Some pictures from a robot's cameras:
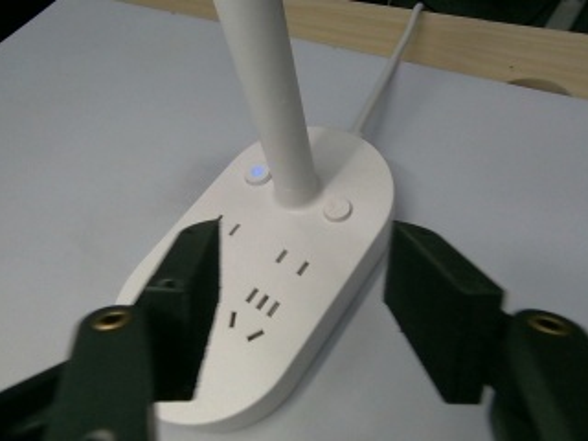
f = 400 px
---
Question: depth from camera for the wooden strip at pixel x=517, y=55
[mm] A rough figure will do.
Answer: Around 315 mm

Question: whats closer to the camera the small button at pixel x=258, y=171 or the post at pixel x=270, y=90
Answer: The post

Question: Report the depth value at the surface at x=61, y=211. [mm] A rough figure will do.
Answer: Around 283 mm

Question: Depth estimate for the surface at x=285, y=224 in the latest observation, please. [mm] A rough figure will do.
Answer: Around 207 mm

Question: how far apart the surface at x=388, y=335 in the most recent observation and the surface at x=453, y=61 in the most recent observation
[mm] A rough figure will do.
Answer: Around 234 mm

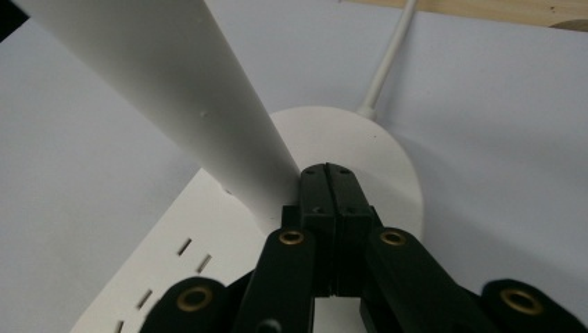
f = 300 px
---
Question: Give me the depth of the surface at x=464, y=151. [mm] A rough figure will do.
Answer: Around 141 mm

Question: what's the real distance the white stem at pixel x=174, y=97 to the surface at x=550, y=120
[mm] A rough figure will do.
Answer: Around 161 mm

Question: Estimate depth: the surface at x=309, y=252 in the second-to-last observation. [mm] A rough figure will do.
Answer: Around 196 mm

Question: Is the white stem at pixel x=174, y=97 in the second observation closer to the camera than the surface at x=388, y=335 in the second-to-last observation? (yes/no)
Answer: Yes

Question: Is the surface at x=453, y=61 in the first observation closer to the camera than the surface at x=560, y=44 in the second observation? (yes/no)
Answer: No

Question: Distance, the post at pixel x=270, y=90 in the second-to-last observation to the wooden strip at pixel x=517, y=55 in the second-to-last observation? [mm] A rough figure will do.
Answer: Around 254 mm

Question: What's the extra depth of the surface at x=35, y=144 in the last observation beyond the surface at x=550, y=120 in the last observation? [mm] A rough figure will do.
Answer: Around 115 mm

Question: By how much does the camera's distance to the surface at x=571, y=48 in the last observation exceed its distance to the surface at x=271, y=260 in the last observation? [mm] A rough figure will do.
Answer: Around 89 mm

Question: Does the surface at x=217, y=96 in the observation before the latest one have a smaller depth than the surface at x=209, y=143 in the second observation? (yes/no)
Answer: No

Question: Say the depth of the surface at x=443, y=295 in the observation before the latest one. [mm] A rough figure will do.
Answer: Around 78 mm

